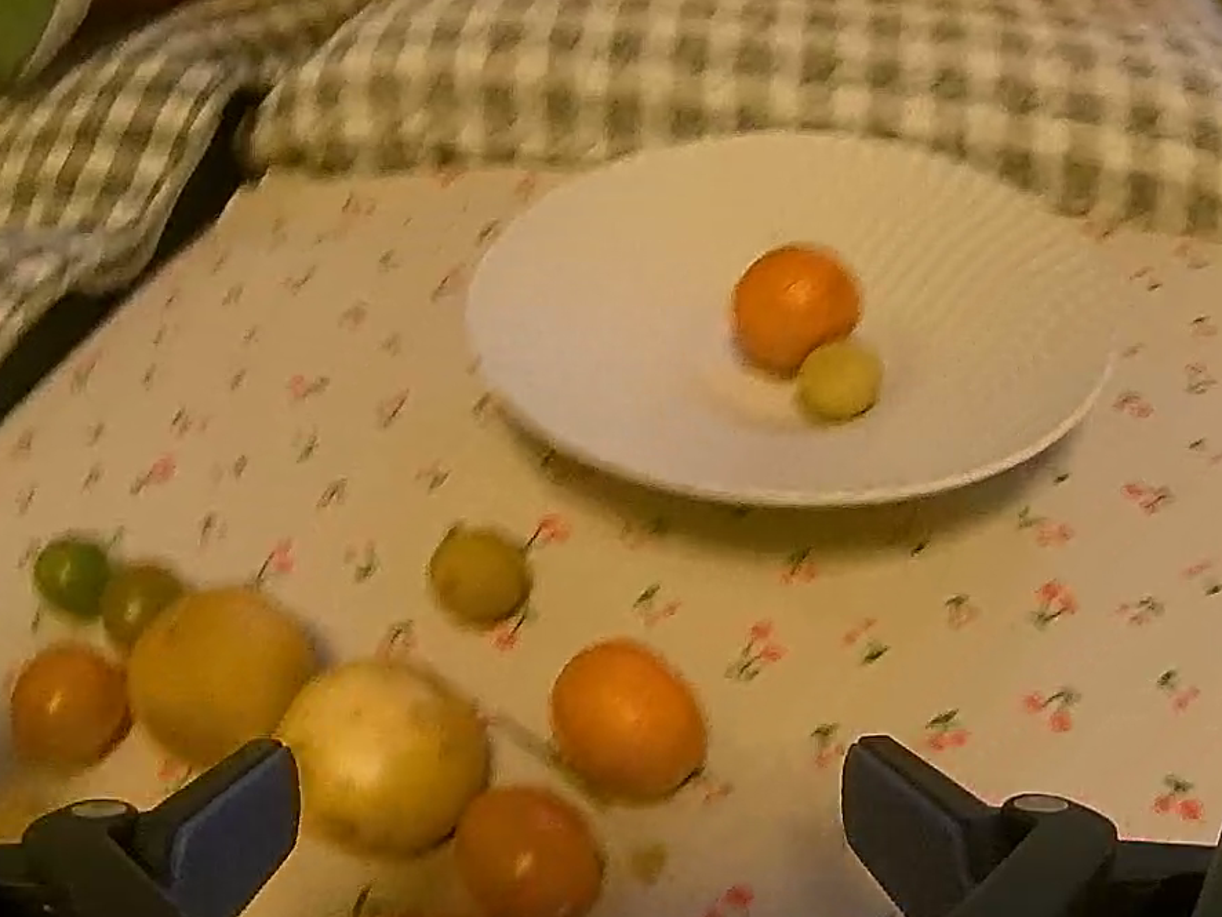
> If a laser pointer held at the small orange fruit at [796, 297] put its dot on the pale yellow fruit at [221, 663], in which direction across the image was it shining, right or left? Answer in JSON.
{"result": "left"}
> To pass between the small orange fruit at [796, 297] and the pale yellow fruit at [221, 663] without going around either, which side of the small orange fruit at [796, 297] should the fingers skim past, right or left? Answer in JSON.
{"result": "left"}
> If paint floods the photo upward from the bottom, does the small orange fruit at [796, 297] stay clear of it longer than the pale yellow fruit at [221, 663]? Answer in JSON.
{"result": "yes"}
